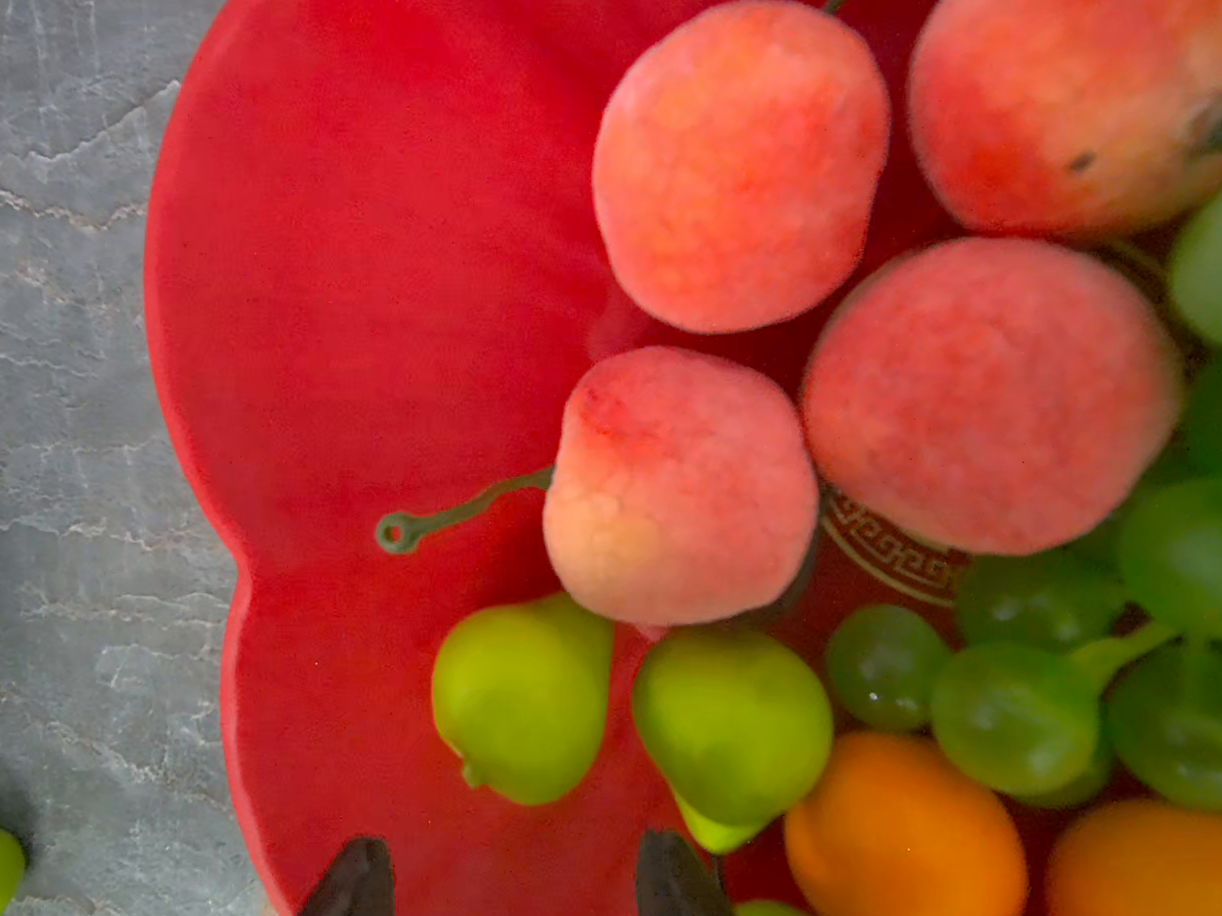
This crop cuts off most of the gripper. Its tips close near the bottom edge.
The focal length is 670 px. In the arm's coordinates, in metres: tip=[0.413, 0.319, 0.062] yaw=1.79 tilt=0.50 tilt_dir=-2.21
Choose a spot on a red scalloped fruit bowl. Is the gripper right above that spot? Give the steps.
Red scalloped fruit bowl: at (382, 305)
Going straight down, the gripper lands at: (555, 799)
Error right in the image ~ -0.030 m
Error up in the image ~ 0.076 m
Image right, in the arm's axes = (cos(yaw), sin(yaw)) = (cos(1.79), sin(1.79)) = (-0.217, 0.976)
Image up, in the arm's axes = (-sin(yaw), cos(yaw)) = (-0.976, -0.217)
Move = error right * image right + error up * image up = -0.030 * (-0.217, 0.976) + 0.076 * (-0.976, -0.217) = (-0.068, -0.046) m
Goal = tip + move = (0.413, 0.319) + (-0.068, -0.046) = (0.345, 0.273) m
Length of the move = sqrt((-0.068)**2 + (-0.046)**2) = 0.082 m
Lined up (within 0.02 m)? 0.082 >= 0.02, so no
